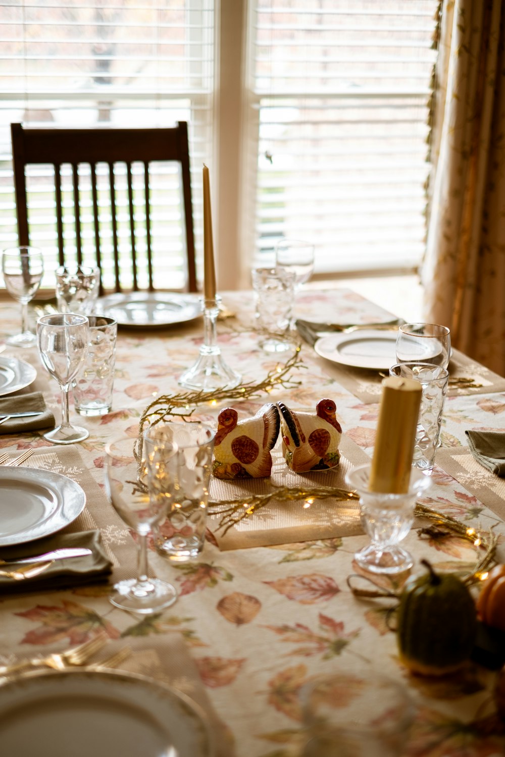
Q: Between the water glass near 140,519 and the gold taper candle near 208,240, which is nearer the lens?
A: the water glass
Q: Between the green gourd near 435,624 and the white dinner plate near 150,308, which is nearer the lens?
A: the green gourd
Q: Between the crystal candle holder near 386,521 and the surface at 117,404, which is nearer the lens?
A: the crystal candle holder near 386,521
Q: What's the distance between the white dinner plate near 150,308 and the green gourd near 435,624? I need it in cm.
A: 141.7 cm
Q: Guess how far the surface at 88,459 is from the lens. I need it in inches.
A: 69.9 in
